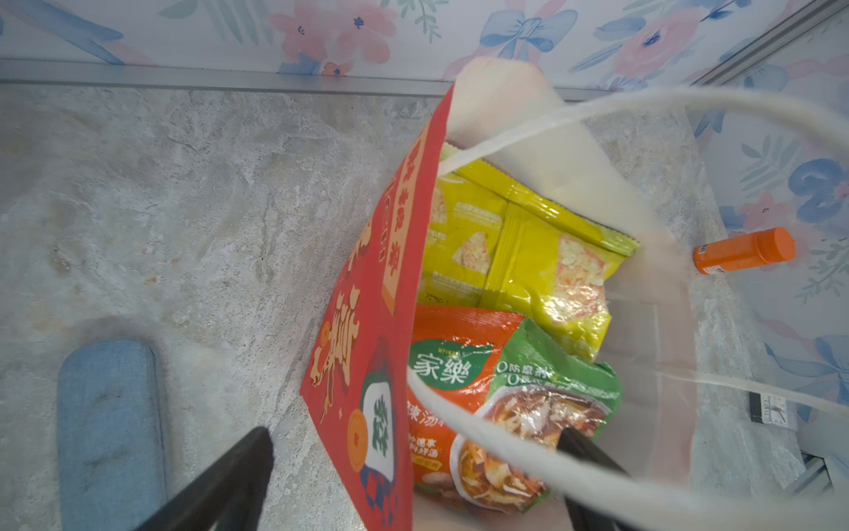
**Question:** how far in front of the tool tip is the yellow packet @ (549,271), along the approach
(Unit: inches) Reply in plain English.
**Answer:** Roughly 2.8 inches.

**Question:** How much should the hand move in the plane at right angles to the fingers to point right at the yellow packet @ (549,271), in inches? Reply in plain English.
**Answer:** Just 2.7 inches to the right and 0.8 inches up.

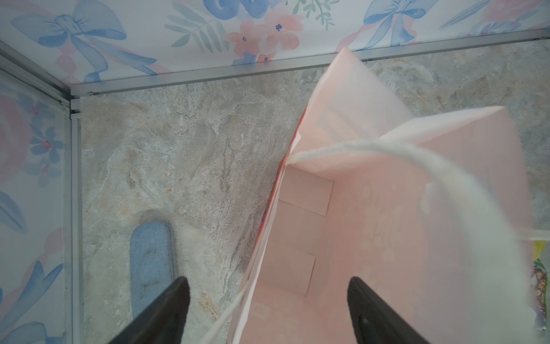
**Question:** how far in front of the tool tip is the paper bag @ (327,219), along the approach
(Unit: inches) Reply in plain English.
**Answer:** Roughly 8.5 inches.

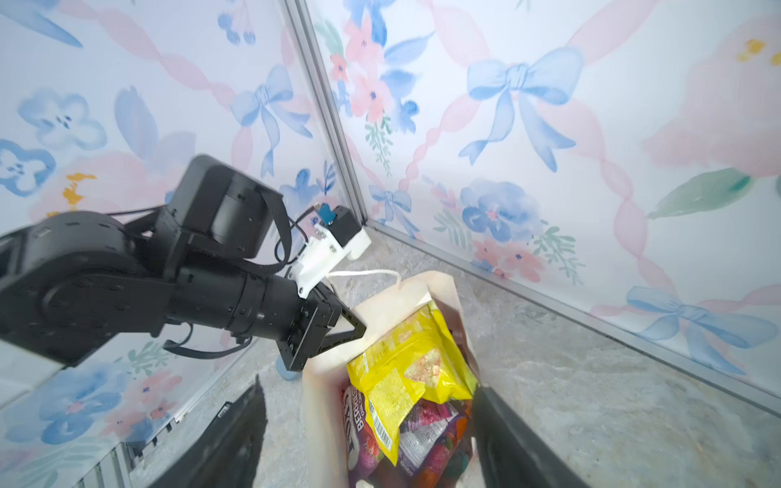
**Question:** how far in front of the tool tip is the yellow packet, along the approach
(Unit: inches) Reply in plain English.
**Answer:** Roughly 5.3 inches.

